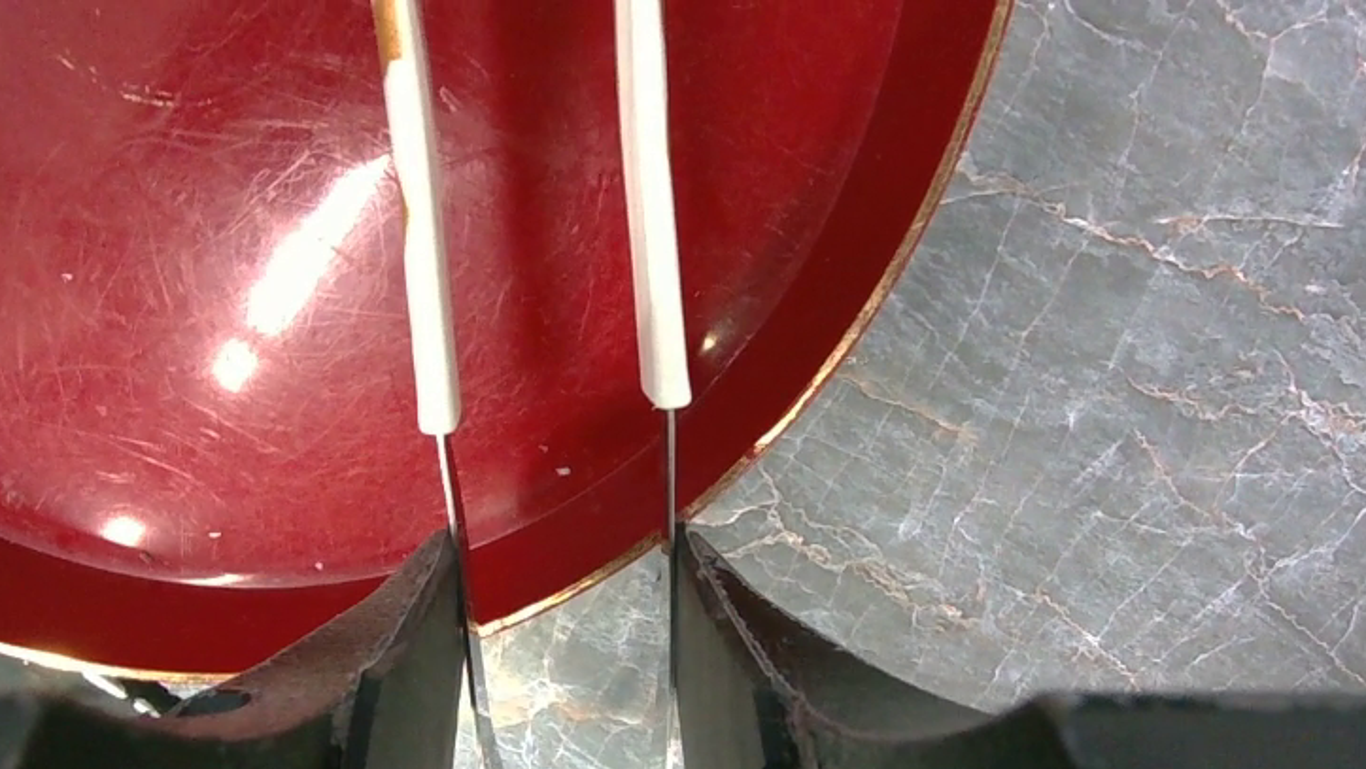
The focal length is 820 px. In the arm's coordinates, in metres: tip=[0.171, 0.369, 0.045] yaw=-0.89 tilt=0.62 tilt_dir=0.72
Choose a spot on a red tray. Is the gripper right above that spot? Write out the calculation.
Red tray: pixel (114, 473)
Spot straight below the gripper: (576, 494)
Offset right in the picture ≈ -0.106 m
Offset up in the picture ≈ 0.002 m
Picture right, in the arm's axes = (cos(yaw), sin(yaw)) = (cos(-0.89), sin(-0.89)) = (0.629, -0.777)
Picture up, in the arm's axes = (-sin(yaw), cos(yaw)) = (0.777, 0.629)
Move = offset right * picture right + offset up * picture up = -0.106 * (0.629, -0.777) + 0.002 * (0.777, 0.629) = (-0.065, 0.084) m
Target = tip + move = (0.171, 0.369) + (-0.065, 0.084) = (0.106, 0.453) m
Distance to move = sqrt((-0.065)^2 + 0.084^2) = 0.106 m
Lined up (within 0.02 m)? 0.106 >= 0.02, so no
